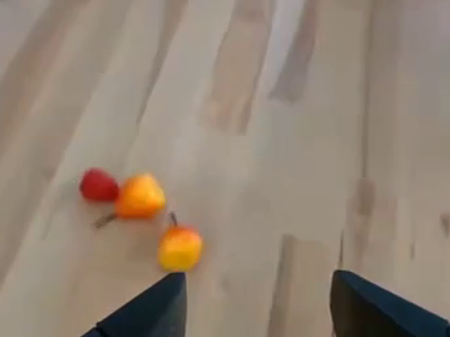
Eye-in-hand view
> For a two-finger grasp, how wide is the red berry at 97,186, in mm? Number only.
28
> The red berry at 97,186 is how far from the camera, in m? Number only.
0.299
